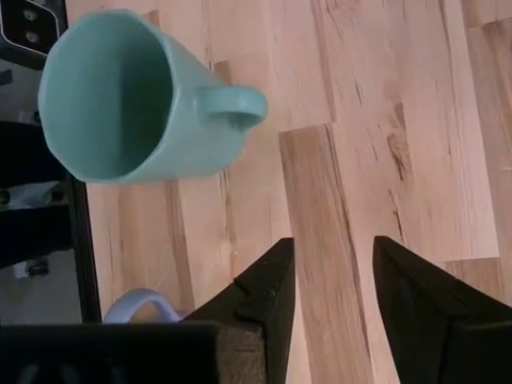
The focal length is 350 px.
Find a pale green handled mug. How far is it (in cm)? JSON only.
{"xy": [127, 96], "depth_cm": 22.7}
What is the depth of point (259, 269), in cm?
8.1
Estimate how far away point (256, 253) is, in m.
0.26
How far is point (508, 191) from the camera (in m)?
0.21
